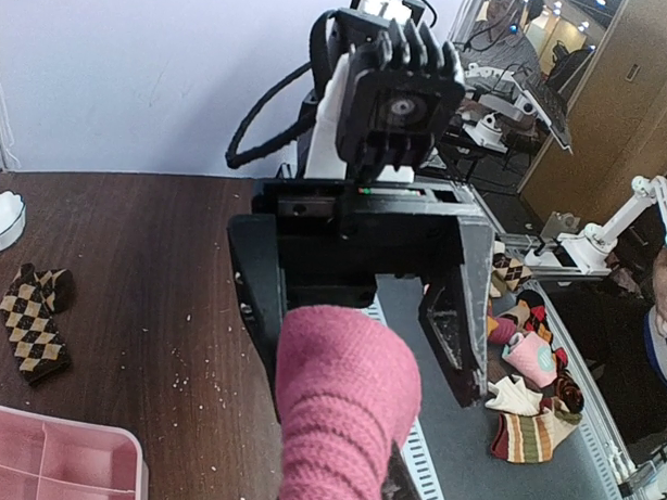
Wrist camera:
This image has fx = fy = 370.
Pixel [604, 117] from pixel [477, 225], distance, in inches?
The actual distance between pixel [604, 117] and pixel [477, 225] is close to 112.7 inches.
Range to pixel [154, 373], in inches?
The range from the camera to pixel [154, 373] is 17.0 inches.
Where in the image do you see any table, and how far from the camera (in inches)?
[151, 259], 22.2 inches
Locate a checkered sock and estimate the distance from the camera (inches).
[32, 319], 16.2 inches
